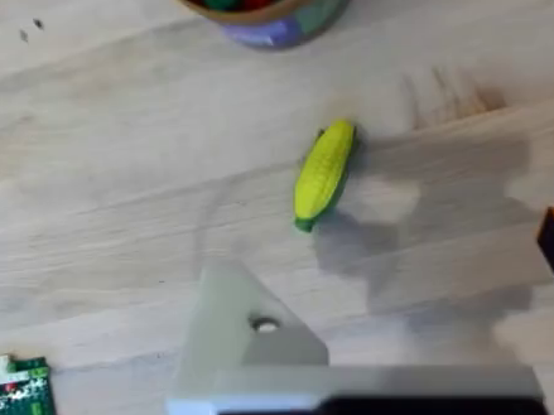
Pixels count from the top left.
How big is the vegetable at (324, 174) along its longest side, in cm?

About 9.2 centimeters.

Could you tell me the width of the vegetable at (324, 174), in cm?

The vegetable at (324, 174): about 3.7 centimeters.

